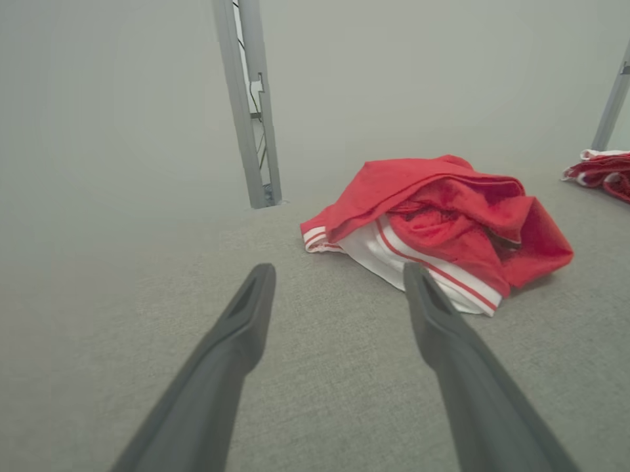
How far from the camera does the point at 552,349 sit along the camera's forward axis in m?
0.195

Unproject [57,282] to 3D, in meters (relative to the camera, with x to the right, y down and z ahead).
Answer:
(-0.240, 0.044, 0.314)

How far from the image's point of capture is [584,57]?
74.9 centimetres

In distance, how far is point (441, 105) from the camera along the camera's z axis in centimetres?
71.9

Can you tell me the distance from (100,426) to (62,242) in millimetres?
589

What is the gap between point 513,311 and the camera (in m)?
0.223

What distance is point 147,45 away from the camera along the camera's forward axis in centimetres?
53.5

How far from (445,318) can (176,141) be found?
63.6 centimetres

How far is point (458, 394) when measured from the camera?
63mm

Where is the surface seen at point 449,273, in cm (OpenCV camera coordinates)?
(9.9, 2.8, 23.1)

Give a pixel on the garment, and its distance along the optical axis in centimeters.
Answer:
[443,217], 23.8 centimeters

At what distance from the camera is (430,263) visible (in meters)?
0.235

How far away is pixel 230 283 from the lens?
0.920ft

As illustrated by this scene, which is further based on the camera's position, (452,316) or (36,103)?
(36,103)

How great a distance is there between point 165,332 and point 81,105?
0.495m

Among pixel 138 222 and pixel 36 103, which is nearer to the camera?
pixel 36 103

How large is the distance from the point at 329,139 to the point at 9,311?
57.3cm

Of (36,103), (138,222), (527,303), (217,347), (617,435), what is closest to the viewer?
(217,347)
